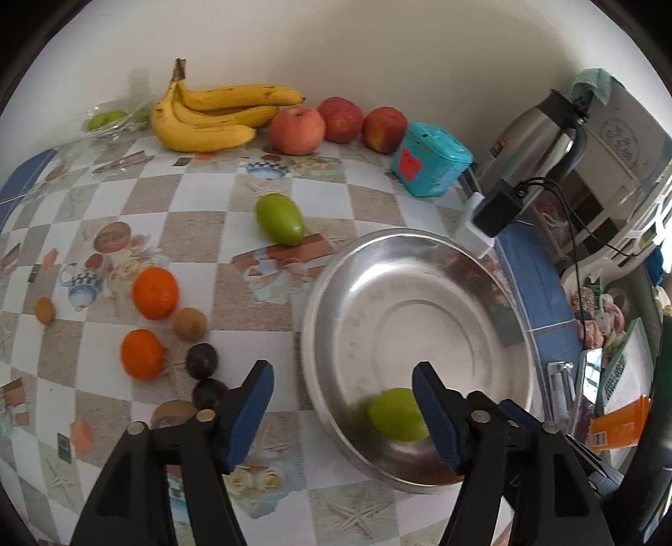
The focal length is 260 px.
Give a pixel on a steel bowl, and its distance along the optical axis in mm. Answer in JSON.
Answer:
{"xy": [332, 294], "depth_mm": 200}

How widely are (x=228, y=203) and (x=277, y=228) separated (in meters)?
0.077

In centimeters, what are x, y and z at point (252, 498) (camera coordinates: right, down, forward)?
(-6.2, 14.3, 13.3)

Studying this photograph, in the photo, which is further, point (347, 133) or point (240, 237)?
point (347, 133)

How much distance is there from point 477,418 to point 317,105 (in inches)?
18.77

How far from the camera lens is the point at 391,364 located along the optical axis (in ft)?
0.693

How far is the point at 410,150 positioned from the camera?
0.958 ft

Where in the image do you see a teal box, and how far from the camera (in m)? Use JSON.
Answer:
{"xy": [429, 160], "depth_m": 0.279}

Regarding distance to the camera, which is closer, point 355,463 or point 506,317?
point 355,463

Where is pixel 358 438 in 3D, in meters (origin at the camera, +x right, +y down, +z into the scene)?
(0.013, 0.102, 0.164)

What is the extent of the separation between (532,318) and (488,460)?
33.8cm

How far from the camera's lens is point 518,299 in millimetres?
300

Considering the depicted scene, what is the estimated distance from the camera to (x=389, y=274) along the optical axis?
24.8cm

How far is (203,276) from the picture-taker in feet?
0.657

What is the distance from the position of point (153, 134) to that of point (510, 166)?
0.599 metres

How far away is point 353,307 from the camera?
0.223 m

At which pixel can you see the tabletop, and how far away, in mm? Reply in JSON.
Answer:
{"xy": [198, 235], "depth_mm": 215}

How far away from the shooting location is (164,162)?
245 mm

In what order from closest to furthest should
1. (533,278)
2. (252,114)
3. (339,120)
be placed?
(252,114)
(339,120)
(533,278)

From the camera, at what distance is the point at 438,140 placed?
0.264m

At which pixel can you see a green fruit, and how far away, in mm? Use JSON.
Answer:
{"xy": [280, 219], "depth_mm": 212}
